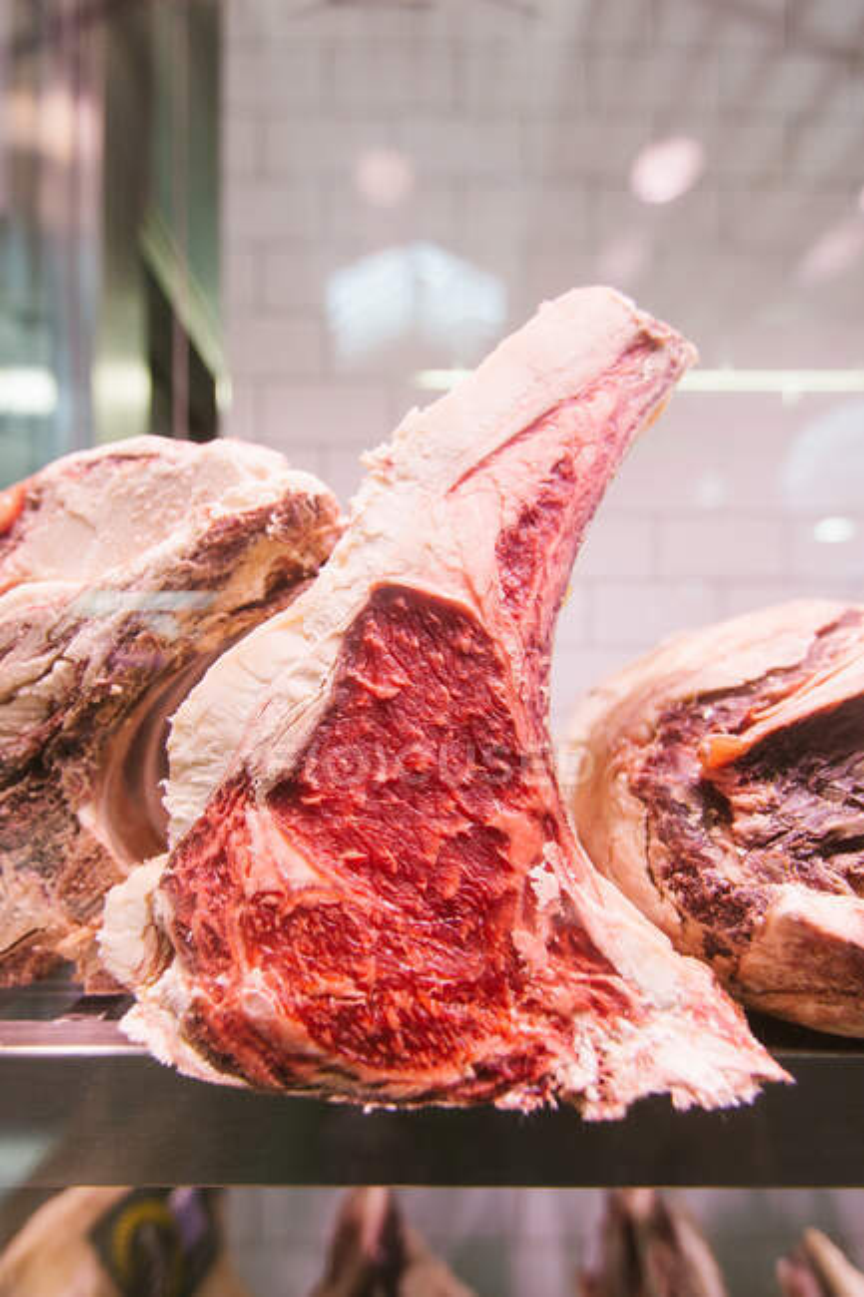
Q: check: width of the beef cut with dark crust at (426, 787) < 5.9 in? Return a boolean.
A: False
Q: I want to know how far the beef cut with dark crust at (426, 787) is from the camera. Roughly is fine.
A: 16 in, roughly.
